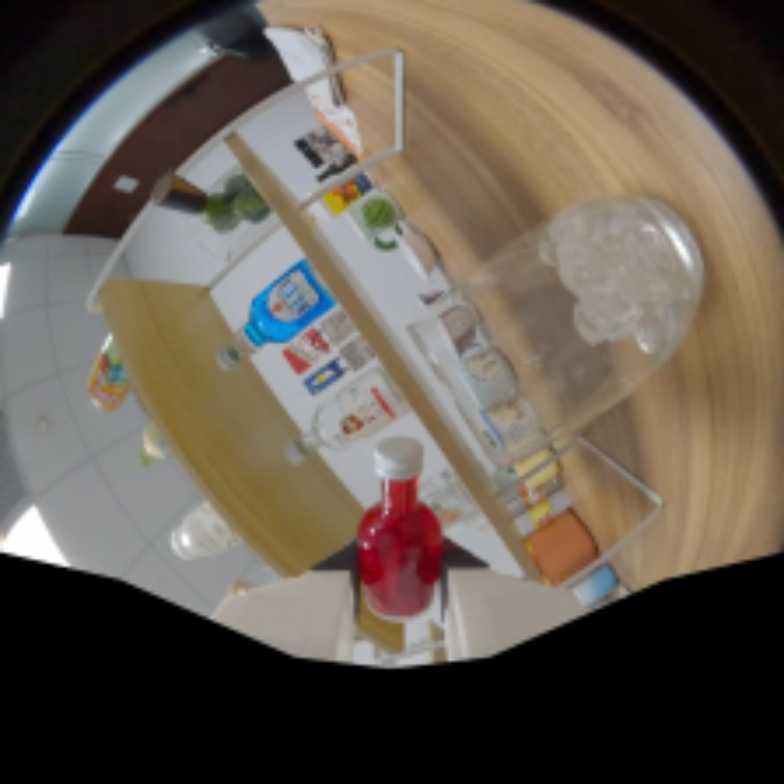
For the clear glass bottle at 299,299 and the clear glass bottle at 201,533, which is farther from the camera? The clear glass bottle at 201,533
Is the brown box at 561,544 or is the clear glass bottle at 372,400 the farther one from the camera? The brown box
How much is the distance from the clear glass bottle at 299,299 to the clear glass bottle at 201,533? 22.8cm
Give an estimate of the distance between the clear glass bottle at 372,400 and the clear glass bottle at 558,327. 13.2cm
